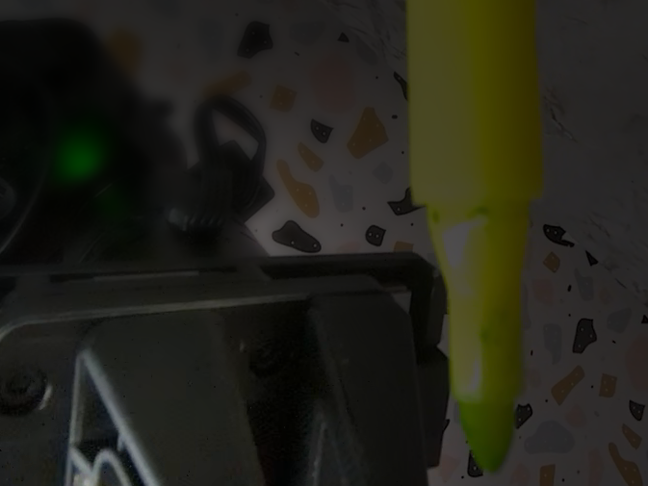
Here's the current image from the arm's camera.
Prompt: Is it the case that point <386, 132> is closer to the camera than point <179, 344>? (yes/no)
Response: No

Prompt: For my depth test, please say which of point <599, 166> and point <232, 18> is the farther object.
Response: Point <232, 18>

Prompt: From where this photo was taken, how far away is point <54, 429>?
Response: 13 centimetres

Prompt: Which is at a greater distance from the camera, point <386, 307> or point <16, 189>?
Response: Point <16, 189>

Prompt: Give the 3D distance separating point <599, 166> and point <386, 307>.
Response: 47 centimetres

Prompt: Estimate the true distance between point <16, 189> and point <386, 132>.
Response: 53 centimetres

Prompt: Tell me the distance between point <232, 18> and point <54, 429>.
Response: 61 centimetres

